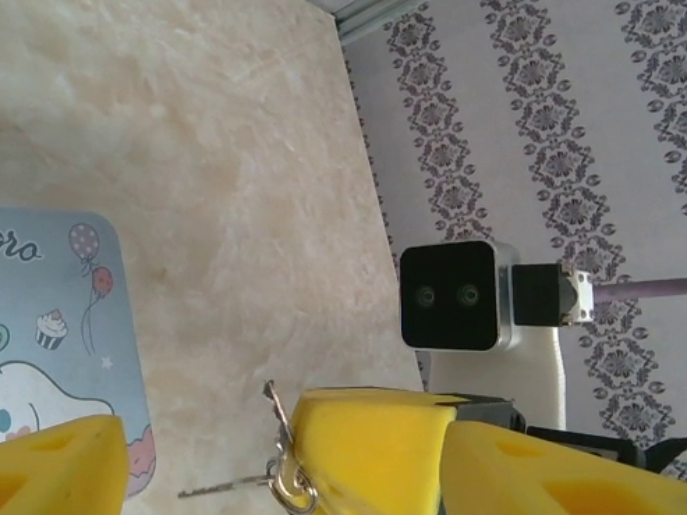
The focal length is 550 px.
What's the approach distance from the fingertips to the key at 223,486?
about 190 millimeters

To aim at the key at 223,486, must I shift up or down in what my camera sees?
down

How much left-right adjustment before the fingers are lined up with the key at 223,486?
41 millimeters left

